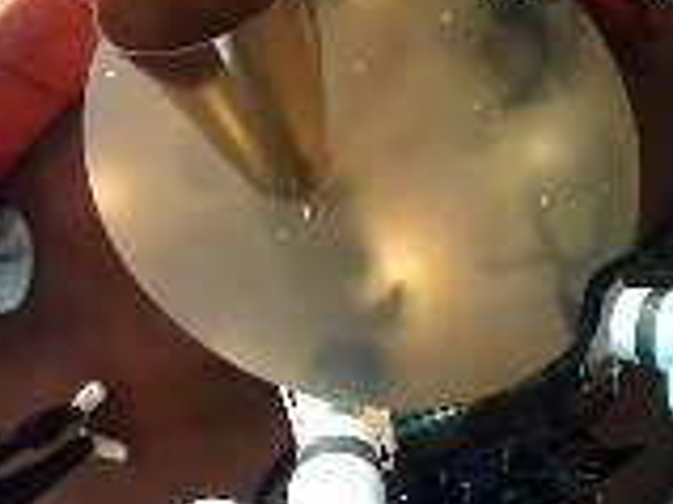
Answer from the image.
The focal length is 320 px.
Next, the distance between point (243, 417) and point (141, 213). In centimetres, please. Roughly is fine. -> 101
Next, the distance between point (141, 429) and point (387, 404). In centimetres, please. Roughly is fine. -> 125
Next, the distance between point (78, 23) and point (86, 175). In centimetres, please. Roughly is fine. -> 70
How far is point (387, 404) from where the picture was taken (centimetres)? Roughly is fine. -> 37
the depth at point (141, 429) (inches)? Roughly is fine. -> 42
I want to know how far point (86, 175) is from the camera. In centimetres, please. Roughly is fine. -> 113
